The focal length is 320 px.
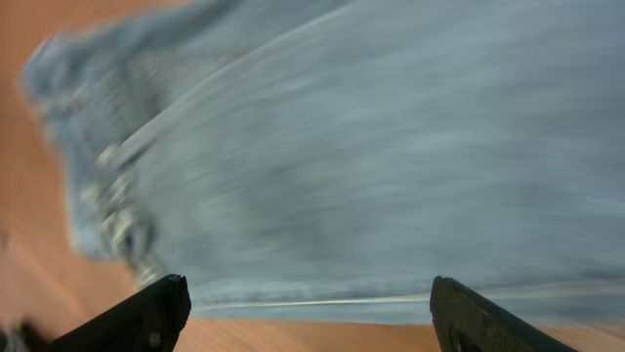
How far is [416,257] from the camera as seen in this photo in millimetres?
205

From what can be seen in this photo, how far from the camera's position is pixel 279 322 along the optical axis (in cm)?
25.8

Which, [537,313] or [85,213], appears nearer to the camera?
[537,313]

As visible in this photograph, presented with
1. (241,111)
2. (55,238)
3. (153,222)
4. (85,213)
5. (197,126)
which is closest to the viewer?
(241,111)

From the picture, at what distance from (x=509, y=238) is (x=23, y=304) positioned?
0.634 m

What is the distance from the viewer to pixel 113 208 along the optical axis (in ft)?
1.134

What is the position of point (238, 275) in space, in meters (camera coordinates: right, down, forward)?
(-0.061, 0.087, 0.273)

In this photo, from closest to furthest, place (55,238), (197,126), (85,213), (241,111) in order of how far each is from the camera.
(241,111) < (197,126) < (85,213) < (55,238)

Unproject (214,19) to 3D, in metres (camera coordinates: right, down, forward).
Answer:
(-0.079, -0.129, 0.261)

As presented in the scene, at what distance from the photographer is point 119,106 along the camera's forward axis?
0.326 metres

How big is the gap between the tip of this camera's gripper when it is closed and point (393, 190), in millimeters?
128

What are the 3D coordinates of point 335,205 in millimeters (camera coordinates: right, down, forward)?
(19, 22, 227)

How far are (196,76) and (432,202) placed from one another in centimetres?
21.7

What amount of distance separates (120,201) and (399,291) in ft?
0.975

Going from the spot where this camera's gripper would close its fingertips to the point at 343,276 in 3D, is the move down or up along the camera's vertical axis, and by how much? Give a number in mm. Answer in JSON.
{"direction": "down", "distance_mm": 38}

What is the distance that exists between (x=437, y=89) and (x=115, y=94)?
313 mm

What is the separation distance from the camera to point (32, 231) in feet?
1.429

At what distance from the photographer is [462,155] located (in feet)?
0.615

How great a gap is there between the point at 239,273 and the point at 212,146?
0.367 ft

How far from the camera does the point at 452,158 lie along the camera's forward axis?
19.0cm

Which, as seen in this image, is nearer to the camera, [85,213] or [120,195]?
[120,195]

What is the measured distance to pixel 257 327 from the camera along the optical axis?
0.269 m

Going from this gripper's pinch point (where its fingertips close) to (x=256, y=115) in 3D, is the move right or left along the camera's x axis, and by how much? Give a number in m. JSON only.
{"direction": "left", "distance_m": 0.042}

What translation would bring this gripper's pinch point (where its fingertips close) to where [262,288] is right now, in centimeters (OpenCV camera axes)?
(-3.9, 6.0, 16.8)

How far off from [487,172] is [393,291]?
0.098 metres

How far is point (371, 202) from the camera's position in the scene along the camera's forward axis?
0.215 m

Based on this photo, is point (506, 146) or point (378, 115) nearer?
point (506, 146)
